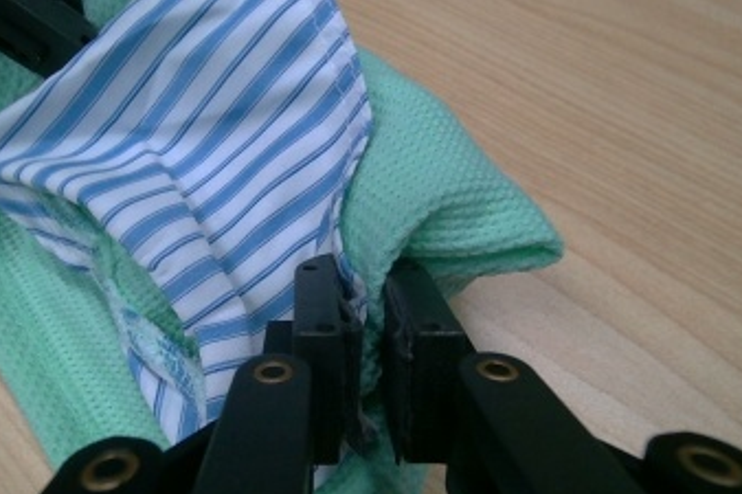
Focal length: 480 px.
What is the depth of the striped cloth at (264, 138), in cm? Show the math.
Physical size ≈ 8.1 cm
Endpoints: (93, 273), (358, 66)
Size in the image = √((358 − 93)² + (273 − 66)²) = 336 px
Distance = focal length × physical size / size in the image = 480 × 8.1 / 336 = 11.6 cm
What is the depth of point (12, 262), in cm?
13.0
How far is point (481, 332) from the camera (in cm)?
12.8
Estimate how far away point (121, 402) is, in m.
0.10
